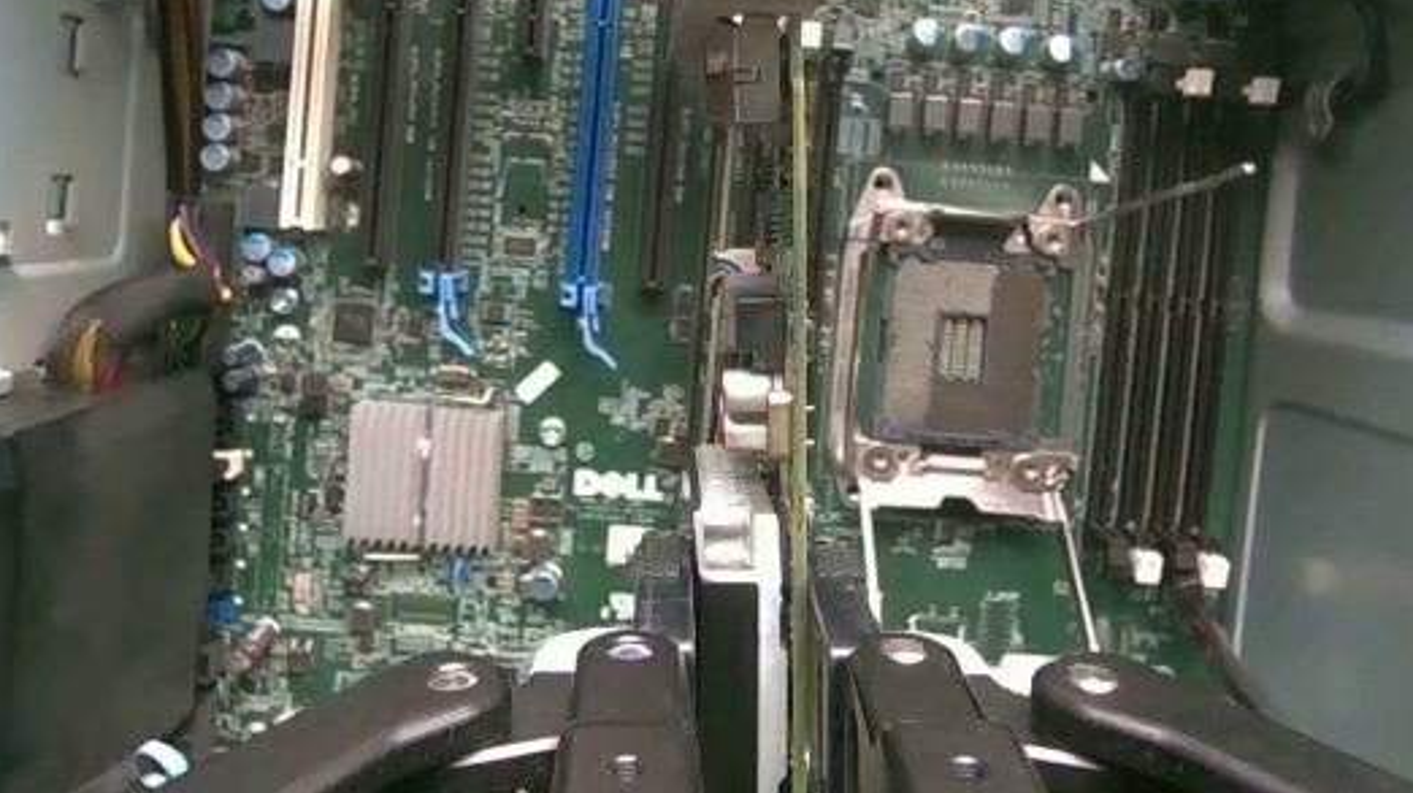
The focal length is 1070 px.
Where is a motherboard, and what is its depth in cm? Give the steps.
Position in the image: (512, 253)
Edge pixels: (239, 277), (1249, 277)
Span in pixels = 1249 - 239 = 1010 px
Real span ≈ 30.3 cm
Distance from the camera = focal length · real span / span in pixels = 1070 · 30.3 / 1010 = 32.1 cm
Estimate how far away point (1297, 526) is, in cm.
30.1
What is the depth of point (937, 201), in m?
0.322
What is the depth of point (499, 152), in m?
0.316
